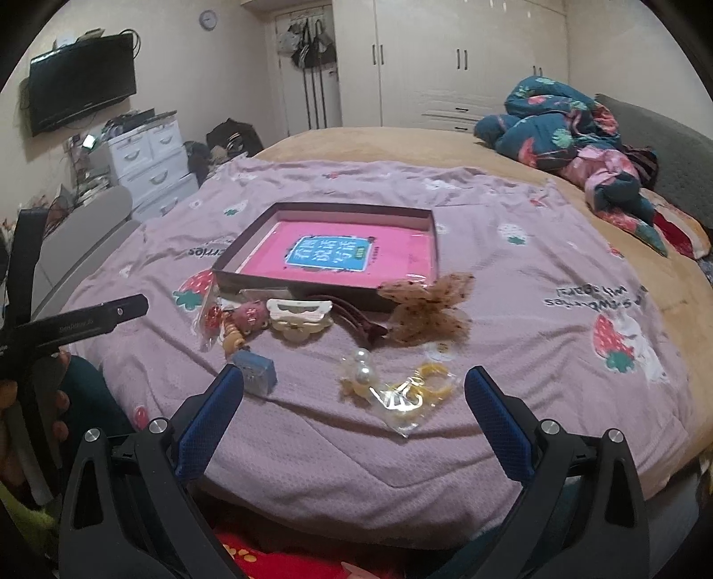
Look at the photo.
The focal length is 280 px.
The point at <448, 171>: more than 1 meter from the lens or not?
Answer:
No
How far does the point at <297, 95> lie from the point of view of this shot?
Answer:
2.713 meters
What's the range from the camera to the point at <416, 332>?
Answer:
0.285 meters
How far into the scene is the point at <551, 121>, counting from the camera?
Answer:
0.779 meters
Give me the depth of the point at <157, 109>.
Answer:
1.252 meters
